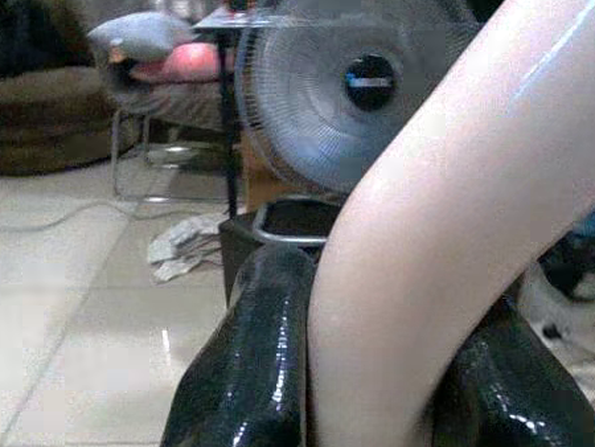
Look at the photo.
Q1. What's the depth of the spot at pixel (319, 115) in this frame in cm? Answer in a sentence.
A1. The camera is 84.2 cm from the spot at pixel (319, 115).

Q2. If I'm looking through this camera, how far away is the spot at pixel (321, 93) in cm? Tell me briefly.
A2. 83.5 cm, roughly.

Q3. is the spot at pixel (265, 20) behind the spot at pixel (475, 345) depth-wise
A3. Yes

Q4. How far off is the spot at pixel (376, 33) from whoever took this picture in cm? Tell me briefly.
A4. Close to 82.5 cm.

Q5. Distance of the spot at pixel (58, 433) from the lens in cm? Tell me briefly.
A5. About 92.5 cm.

